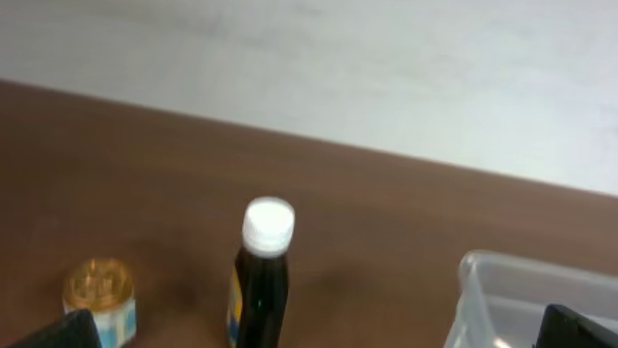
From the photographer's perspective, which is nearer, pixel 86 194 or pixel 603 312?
pixel 603 312

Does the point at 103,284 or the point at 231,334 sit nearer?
the point at 103,284

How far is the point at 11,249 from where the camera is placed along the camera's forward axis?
36.2cm

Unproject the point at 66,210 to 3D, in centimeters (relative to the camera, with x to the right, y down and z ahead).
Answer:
(-21.9, 3.3, 41.3)

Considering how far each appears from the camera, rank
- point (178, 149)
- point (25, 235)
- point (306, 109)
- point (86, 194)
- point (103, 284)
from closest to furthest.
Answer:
point (103, 284) → point (25, 235) → point (86, 194) → point (178, 149) → point (306, 109)

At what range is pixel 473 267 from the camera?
0.284 meters

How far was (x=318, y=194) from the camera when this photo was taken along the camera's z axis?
1.687ft

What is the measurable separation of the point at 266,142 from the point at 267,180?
98 millimetres

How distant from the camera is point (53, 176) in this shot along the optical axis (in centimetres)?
45.6

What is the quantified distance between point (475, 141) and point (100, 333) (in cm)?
52.7

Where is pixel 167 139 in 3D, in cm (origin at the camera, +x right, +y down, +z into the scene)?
(-17.4, -4.2, 56.4)

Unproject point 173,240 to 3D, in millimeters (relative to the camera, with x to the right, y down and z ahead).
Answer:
(-120, 58, 404)

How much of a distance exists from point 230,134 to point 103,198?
206 millimetres

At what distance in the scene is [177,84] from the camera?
2.052ft

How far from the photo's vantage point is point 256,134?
24.45 inches

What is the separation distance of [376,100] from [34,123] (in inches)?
16.77

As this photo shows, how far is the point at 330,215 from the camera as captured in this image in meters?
0.482

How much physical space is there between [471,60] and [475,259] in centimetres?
37.4

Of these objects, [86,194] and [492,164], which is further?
[492,164]

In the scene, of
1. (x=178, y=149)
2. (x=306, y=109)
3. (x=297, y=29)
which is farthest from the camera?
(x=306, y=109)

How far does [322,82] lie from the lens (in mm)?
611

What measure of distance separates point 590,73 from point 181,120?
0.549m

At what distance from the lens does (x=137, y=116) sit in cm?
60.4
